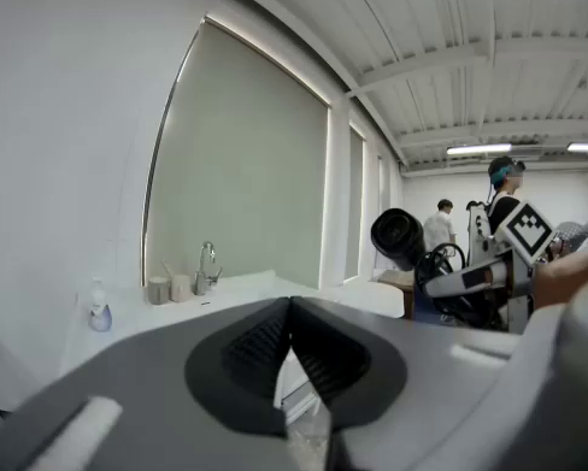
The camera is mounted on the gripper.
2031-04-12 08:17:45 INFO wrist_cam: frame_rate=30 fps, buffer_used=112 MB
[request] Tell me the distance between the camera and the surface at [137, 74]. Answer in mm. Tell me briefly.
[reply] Roughly 446 millimetres.
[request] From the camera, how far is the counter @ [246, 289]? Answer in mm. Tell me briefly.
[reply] 920 millimetres or so.
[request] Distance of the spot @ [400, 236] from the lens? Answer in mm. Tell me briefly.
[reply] About 219 millimetres from the camera.
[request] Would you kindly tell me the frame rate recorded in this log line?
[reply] The recorded frame rate is 30 fps.
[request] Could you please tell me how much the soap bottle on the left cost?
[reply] Sorry, the photo can't show its price.
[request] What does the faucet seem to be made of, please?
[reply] Shiny metal
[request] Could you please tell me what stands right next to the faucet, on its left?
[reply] Some small beige containers
